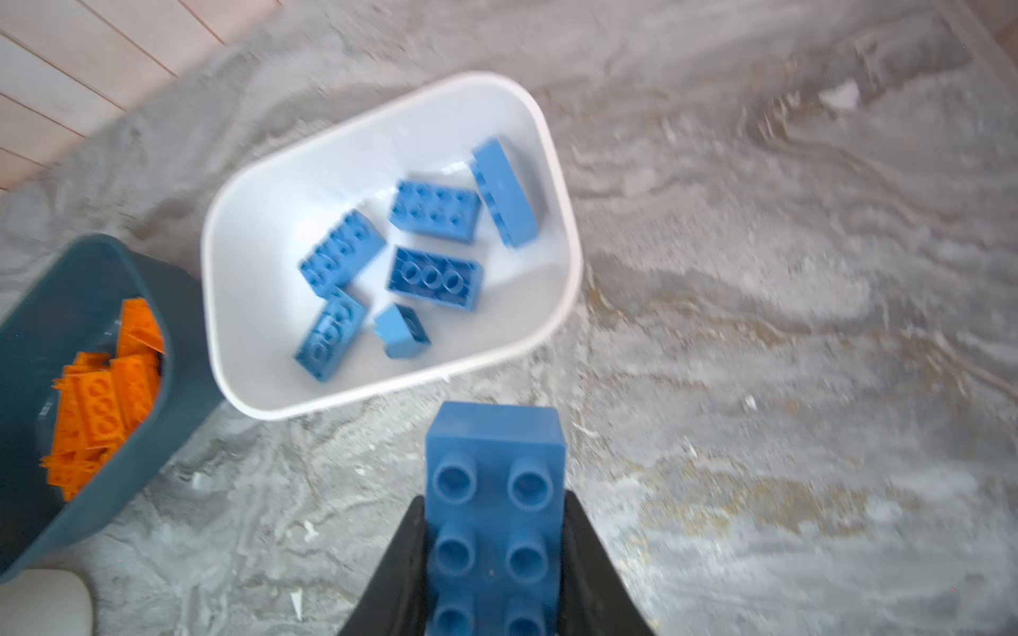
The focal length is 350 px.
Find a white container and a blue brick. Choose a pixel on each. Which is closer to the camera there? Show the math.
White container: at (273, 210), depth ≈ 27.6 cm
Blue brick: at (493, 449), depth ≈ 7.7 cm
Depths: 7.7 < 27.6
Closer: blue brick
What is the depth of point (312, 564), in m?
0.27
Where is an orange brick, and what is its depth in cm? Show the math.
Position in the image: (93, 385)
Opposite edges: (89, 373), (107, 444)
Span in the image = sqrt((107 - 89)^2 + (444 - 373)^2) = 73 px
Real span ≈ 6.2 cm
Depth = focal length * real span / span in the image = 350 * 6.2 / 73 = 29.7 cm
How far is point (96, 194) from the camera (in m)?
0.38
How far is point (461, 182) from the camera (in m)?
0.28
